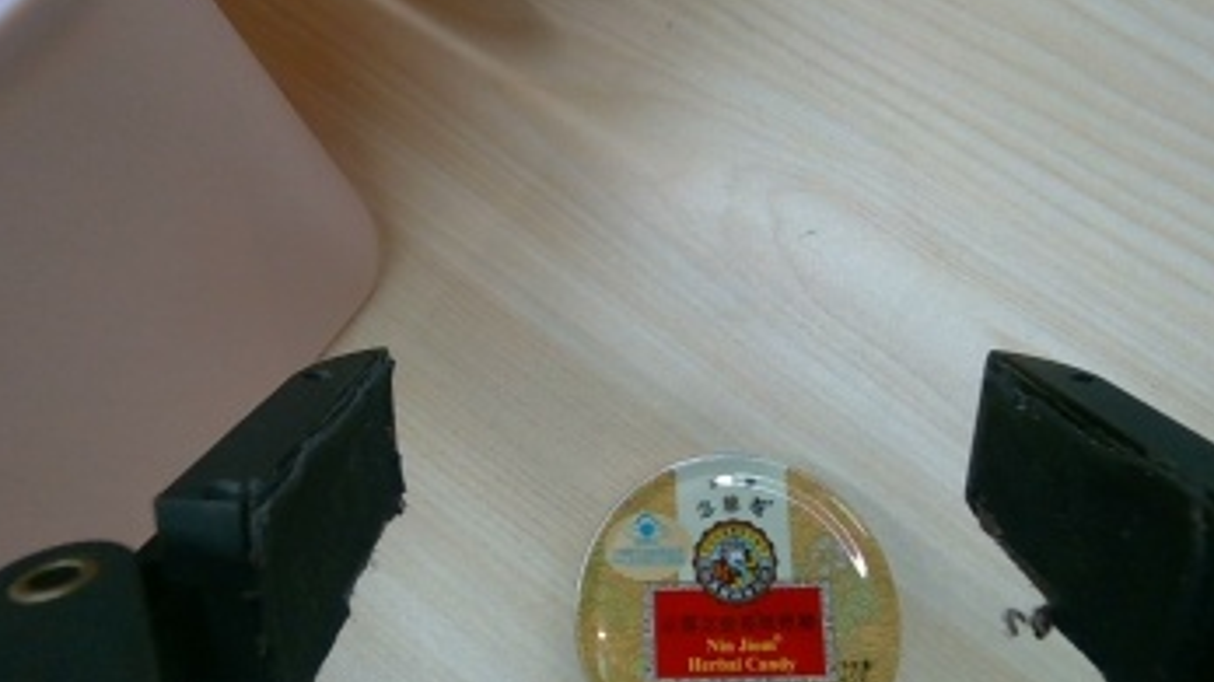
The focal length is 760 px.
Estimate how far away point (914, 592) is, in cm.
18.5
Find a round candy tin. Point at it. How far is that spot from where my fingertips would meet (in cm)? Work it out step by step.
Where the fingertips would meet: at (674, 386), depth ≈ 11.2 cm
Round candy tin: at (736, 582), depth ≈ 16.4 cm
Forward = object depth - fingertip depth = 16.4 - 11.2 = 5.2 cm
Right of the fingertips ≈ 1.8 cm
Down from the fingertips ≈ 4.6 cm
Distance = sqrt(forward^2 + right^2 + down^2) = sqrt(5.2^2 + 1.8^2 + 4.6^2) = 7.2 cm
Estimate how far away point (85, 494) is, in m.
0.15
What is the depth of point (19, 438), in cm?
12.5
